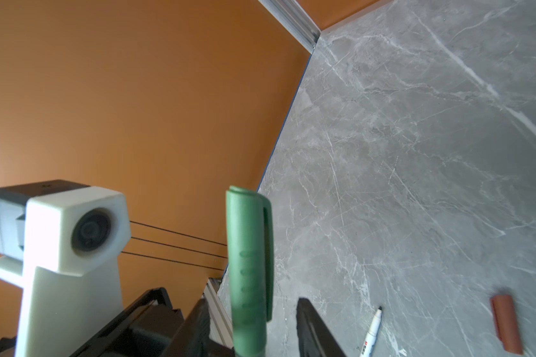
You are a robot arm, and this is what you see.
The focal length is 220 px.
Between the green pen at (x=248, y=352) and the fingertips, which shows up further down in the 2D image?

The green pen at (x=248, y=352).

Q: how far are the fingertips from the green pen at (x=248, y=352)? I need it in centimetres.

1.9 centimeters.

